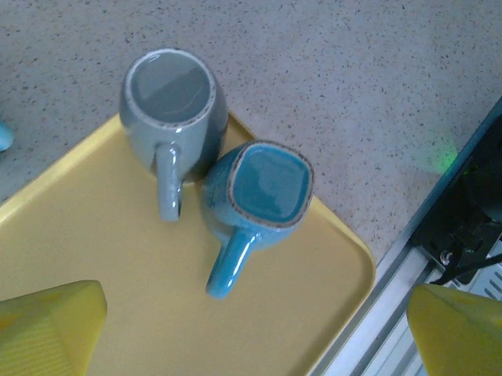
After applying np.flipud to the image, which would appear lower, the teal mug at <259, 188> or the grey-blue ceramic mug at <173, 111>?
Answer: The grey-blue ceramic mug
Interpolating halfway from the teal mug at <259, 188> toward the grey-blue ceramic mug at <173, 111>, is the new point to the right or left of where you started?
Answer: Left
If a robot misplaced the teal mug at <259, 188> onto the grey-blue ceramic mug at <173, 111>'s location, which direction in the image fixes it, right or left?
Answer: Right
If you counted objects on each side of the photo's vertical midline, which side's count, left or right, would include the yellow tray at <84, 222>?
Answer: Left
